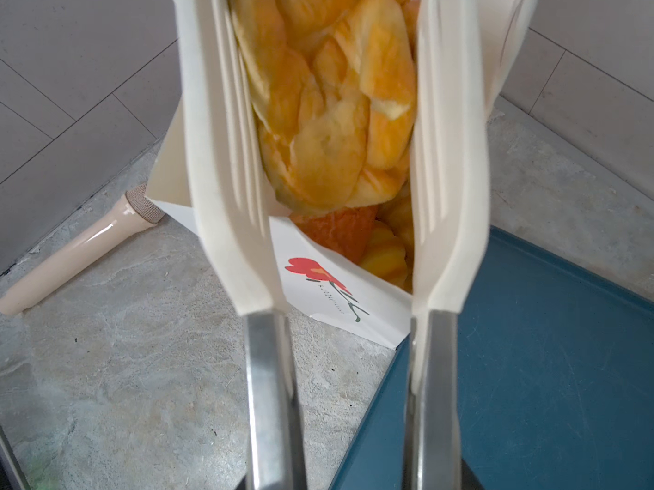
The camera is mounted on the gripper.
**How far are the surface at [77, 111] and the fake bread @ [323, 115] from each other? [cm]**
About 53.4 centimetres.

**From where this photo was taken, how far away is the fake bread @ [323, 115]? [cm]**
About 9.4 centimetres.

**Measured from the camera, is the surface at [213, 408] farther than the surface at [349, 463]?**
Yes.

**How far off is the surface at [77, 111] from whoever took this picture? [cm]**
About 48.0 centimetres.

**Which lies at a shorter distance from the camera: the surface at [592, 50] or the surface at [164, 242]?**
The surface at [592, 50].

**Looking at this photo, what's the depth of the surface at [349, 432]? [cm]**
About 31.6 centimetres.

